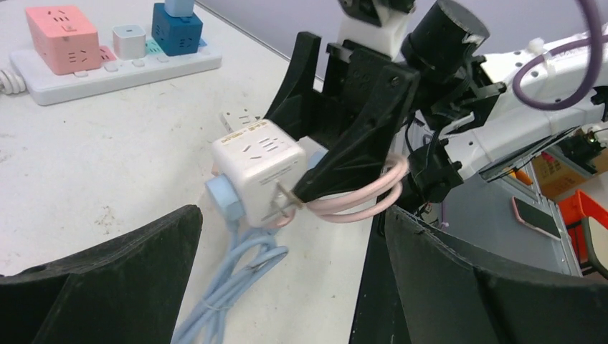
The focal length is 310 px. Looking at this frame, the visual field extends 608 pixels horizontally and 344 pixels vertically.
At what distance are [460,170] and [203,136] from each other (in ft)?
1.337

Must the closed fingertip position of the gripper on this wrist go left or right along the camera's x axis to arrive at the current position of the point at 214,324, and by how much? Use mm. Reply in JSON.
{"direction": "left", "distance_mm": 92}

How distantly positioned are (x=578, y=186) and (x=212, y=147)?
104.00 inches

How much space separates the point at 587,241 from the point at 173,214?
211.0 centimetres

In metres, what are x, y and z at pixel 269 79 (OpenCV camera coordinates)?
(-0.069, -0.206, 0.661)

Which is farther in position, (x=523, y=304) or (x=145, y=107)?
(x=145, y=107)

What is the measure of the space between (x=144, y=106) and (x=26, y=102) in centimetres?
14.3

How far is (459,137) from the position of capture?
478mm

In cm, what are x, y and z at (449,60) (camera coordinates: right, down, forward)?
(12.9, -10.1, 27.0)

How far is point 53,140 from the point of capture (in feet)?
1.308

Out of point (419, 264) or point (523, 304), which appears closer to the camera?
point (523, 304)

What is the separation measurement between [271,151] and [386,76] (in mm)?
99

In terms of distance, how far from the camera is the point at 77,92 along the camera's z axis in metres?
0.436

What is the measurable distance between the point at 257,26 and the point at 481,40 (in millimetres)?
626

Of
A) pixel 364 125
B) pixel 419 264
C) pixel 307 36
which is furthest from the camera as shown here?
pixel 307 36

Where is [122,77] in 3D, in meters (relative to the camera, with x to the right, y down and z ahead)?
(-0.275, -0.151, 0.470)

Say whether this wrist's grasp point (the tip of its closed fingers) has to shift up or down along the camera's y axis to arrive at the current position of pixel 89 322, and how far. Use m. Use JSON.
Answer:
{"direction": "down", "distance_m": 0.018}

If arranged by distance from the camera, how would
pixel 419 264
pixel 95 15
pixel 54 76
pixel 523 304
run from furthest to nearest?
pixel 95 15 > pixel 54 76 > pixel 419 264 > pixel 523 304

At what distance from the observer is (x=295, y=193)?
0.773 ft

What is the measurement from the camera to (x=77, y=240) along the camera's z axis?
350 mm

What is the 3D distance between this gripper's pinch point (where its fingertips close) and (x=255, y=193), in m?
0.075

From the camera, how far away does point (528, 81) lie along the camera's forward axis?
33.3 centimetres

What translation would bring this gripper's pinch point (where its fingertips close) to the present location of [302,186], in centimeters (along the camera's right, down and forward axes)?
(0.5, -0.9, 8.4)

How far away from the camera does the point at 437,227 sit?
613mm

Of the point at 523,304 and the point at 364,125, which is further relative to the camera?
the point at 364,125

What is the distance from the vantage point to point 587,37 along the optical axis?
336 mm

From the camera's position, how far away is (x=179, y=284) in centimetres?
12.4
